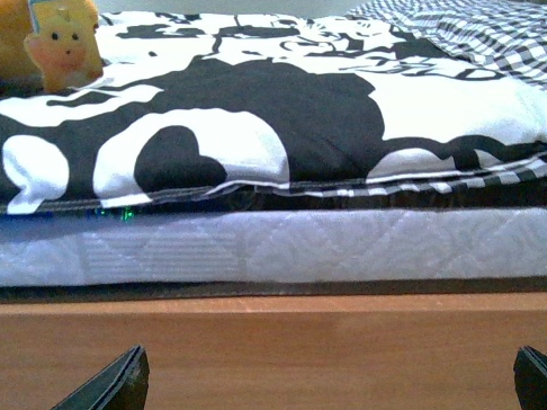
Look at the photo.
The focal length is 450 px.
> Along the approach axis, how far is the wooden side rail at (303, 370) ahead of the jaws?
159 mm
